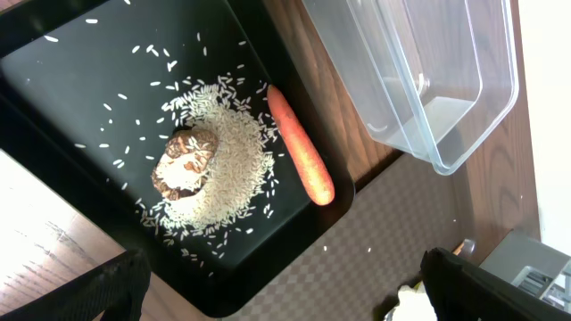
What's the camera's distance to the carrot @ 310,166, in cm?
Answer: The camera is 28.8 cm from the carrot @ 310,166.
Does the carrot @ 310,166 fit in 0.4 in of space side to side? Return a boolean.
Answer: False
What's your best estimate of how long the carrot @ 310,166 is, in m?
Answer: Best guess, 0.133 m.
